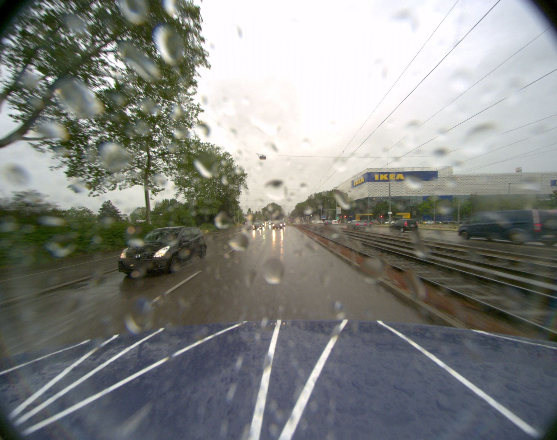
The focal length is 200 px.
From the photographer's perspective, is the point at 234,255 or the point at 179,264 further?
the point at 234,255

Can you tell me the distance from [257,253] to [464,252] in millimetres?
10227

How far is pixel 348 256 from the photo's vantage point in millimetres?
8507

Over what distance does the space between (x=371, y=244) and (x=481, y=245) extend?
8280 mm

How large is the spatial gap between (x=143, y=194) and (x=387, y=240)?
2035 cm

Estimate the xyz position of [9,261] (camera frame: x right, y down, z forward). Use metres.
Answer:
(-9.83, 1.43, 7.12)

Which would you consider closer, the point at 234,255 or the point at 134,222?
the point at 234,255

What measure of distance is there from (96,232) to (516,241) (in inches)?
964

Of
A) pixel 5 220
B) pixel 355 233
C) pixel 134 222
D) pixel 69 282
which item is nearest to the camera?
pixel 69 282

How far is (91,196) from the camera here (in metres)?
15.8

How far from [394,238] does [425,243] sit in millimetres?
3346

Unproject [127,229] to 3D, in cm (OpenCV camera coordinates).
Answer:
(-1012, 47, 1298)

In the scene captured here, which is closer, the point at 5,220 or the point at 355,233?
the point at 5,220

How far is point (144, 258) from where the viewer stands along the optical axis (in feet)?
18.6

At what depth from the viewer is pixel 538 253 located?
9.15 meters

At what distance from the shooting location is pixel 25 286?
551cm

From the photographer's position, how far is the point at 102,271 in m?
7.23

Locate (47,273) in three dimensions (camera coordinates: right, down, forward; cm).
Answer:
(-824, 183, 693)

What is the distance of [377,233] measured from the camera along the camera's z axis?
65.6ft

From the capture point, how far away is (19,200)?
336 inches

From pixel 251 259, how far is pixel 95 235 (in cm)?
917

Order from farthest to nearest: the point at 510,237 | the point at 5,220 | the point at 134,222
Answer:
1. the point at 134,222
2. the point at 510,237
3. the point at 5,220

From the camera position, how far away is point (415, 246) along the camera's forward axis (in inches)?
469
